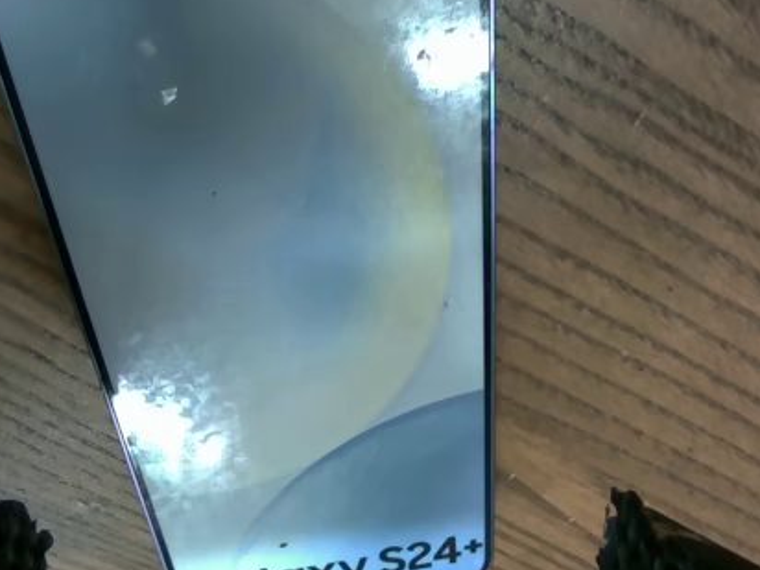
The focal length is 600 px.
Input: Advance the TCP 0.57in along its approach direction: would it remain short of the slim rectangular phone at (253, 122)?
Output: yes
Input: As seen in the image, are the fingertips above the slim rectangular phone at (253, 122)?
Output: no
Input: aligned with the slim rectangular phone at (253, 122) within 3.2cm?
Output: no
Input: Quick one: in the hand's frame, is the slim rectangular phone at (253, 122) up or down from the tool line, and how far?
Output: up: 2.3in
